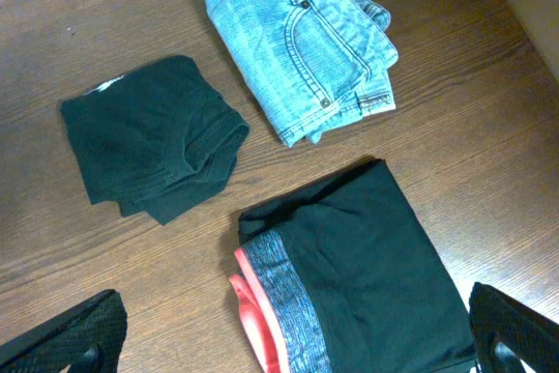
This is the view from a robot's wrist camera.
<question>Let's figure out how wide the teal garment at (156, 131) is. Report lengths in centimeters. Leave out the unit.</question>
<answer>16.7</answer>
<question>Please determine how far apart the teal garment at (156, 131) and the black garment at (361, 253) are. Report lengths in centimeters. Leave out the unit.</question>
<answer>24.0</answer>
